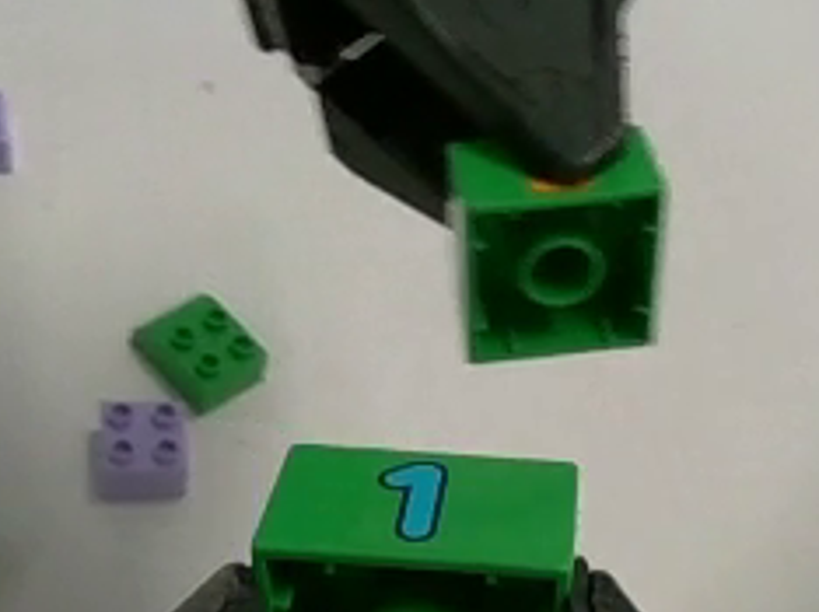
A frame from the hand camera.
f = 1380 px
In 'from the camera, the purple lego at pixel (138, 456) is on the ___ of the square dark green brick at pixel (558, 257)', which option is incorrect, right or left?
right
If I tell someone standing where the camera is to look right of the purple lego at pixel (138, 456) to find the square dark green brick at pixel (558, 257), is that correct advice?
yes
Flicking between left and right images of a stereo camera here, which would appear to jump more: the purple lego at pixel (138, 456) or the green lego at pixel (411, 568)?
the green lego
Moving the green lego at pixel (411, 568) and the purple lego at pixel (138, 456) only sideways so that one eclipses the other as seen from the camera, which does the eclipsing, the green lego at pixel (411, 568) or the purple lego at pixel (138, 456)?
the green lego
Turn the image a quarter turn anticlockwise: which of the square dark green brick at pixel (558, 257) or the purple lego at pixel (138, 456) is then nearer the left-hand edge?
the square dark green brick
